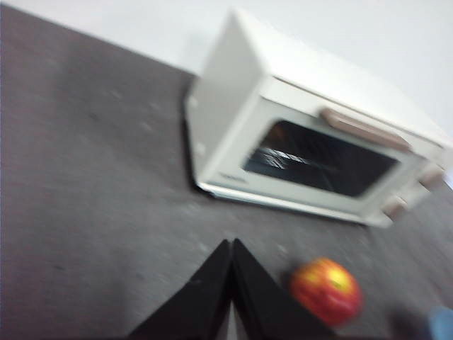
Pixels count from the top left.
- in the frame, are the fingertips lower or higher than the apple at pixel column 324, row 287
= higher
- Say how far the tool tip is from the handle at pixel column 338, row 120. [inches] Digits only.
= 10.2
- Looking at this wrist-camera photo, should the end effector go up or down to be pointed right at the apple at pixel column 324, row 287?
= down
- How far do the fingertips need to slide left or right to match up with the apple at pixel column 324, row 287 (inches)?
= 4.0 to the right
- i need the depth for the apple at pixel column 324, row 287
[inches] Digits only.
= 14.1
